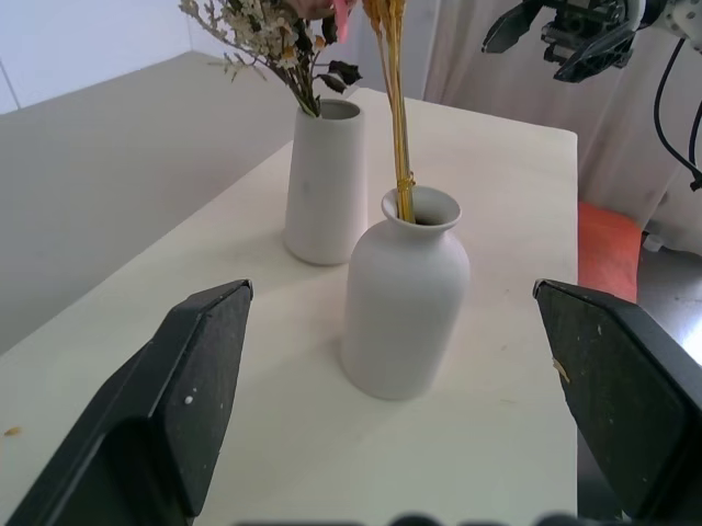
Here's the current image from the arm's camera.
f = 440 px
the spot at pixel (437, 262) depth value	243 mm
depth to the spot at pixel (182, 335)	71 mm
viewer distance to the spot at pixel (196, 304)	82 mm
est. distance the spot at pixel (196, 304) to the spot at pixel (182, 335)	12 mm
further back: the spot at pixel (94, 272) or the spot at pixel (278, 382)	The spot at pixel (94, 272)
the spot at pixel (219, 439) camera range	79 mm
